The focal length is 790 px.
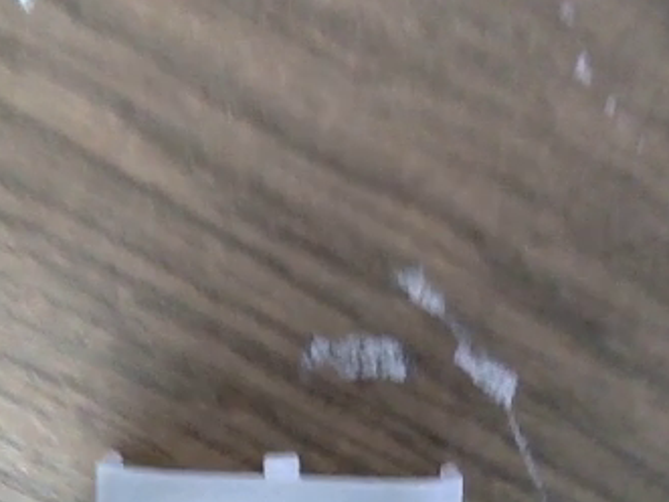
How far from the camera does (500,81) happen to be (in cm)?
12.6

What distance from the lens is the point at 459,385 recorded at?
12.3cm

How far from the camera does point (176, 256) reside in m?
0.121

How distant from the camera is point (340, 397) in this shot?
0.400 feet

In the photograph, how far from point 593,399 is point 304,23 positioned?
7.4 cm

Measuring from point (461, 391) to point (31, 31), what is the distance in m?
0.086

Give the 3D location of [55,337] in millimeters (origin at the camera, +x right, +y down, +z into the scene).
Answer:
(-43, 13, 120)

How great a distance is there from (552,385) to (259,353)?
0.046m

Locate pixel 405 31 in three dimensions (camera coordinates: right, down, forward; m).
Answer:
(0.011, -0.034, 0.125)

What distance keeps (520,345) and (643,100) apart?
0.043 metres

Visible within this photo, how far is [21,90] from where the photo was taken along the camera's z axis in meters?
0.121

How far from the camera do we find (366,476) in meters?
0.121

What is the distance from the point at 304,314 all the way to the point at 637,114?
0.061 m

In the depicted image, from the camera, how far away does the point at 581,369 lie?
124 mm

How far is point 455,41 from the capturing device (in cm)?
12.6

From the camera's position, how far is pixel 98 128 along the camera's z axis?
12.2cm

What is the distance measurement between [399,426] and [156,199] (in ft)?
0.169

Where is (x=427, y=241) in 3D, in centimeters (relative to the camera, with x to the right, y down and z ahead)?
(1.4, -0.1, 12.4)
